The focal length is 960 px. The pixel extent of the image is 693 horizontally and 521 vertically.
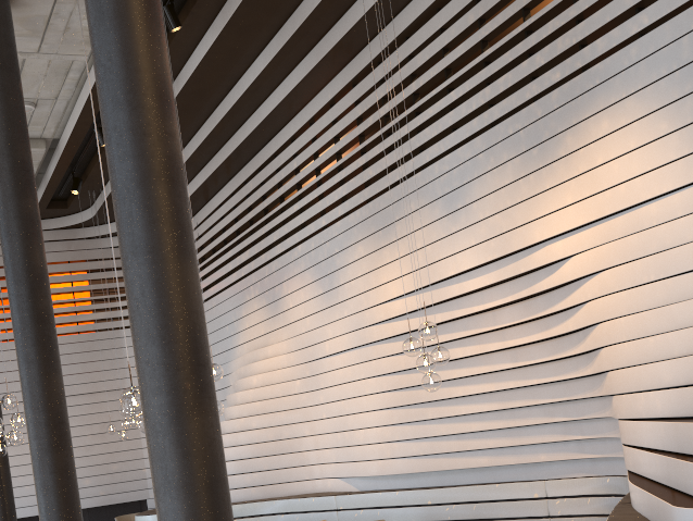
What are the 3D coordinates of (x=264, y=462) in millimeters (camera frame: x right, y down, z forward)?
(-1046, 2544, 11945)

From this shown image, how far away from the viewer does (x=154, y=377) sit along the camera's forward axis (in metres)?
4.66

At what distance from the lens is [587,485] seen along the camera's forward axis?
8430 millimetres

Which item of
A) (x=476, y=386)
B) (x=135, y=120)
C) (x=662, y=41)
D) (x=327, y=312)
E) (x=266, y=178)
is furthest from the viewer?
(x=266, y=178)

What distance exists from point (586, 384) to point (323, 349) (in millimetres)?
4115

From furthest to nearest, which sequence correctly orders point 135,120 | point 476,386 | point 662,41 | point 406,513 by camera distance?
point 406,513, point 476,386, point 662,41, point 135,120

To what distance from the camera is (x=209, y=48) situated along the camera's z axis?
10.5 m

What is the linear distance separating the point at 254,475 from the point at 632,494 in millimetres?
7011

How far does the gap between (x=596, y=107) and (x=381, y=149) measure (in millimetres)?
3184

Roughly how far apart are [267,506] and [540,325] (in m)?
4.90

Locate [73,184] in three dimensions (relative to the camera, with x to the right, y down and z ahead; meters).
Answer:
(-4.11, -1.11, 14.94)

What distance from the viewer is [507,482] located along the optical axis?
9074 mm

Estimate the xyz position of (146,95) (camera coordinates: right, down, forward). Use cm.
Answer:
(-98, -79, 490)

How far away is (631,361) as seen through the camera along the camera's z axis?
6.58 m

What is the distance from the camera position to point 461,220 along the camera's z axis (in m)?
8.57

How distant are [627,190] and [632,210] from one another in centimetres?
14

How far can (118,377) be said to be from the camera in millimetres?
16801

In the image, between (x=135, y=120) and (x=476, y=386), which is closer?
(x=135, y=120)

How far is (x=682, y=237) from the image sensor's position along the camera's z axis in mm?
6245

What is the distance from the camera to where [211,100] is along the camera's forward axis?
39.5ft

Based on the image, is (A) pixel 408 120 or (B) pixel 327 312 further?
(B) pixel 327 312

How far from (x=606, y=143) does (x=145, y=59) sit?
3.41 metres

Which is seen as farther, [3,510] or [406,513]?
[3,510]
